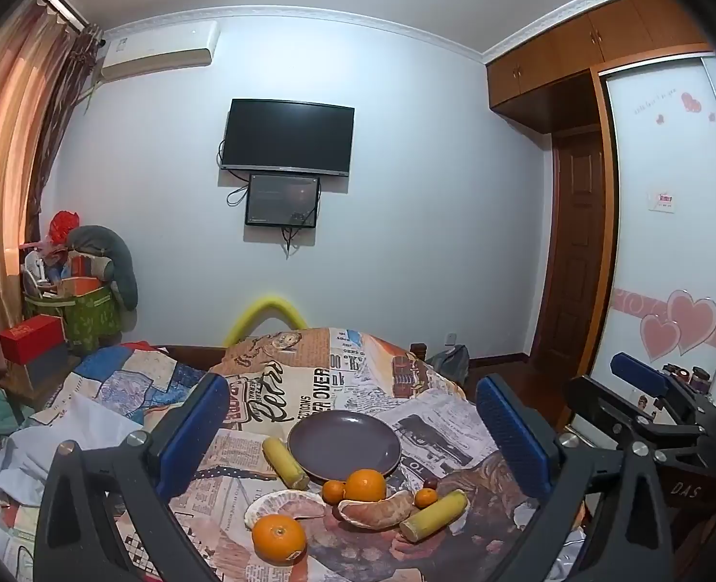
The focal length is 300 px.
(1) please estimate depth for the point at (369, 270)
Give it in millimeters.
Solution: Approximately 1829 mm
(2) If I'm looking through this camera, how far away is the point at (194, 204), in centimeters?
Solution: Approximately 147.3 cm
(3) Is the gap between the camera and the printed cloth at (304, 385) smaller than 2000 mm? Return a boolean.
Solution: True
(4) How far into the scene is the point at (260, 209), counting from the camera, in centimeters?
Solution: Approximately 151.2 cm
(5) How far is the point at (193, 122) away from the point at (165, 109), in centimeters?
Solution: Approximately 24.4 cm
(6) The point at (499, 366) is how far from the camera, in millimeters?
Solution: Approximately 2256 mm
